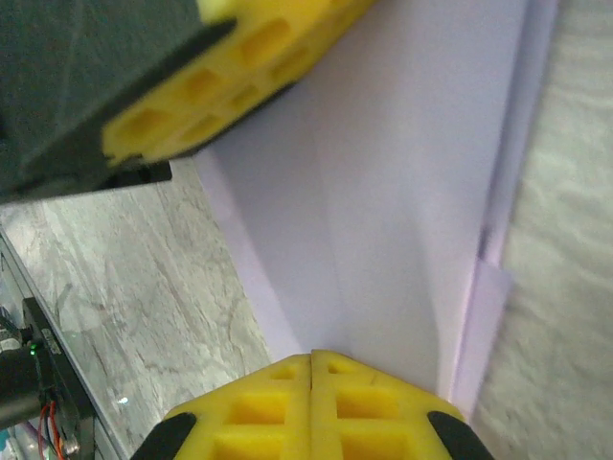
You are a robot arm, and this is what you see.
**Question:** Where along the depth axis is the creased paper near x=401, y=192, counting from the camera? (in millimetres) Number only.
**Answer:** 76

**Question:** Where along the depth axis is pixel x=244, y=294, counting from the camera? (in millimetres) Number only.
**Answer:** 118

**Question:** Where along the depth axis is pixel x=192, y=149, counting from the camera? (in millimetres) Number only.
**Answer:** 94

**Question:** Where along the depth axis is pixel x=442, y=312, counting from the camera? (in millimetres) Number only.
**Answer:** 72

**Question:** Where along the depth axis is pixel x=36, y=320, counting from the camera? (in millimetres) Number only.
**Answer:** 357

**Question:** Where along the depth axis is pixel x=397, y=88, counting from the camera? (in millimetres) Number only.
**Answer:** 74

